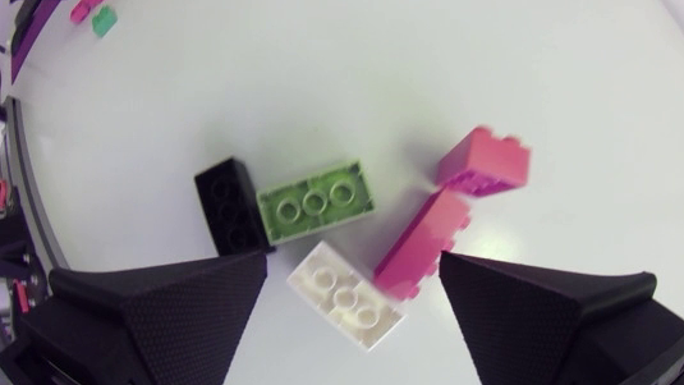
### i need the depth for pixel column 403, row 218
Roughly 0.177 m.

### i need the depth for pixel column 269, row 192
Roughly 0.163 m.

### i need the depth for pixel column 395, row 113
Roughly 0.185 m.

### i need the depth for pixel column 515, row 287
Roughly 0.063 m.

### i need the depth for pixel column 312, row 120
Roughly 0.190 m.

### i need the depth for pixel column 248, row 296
Roughly 0.099 m.

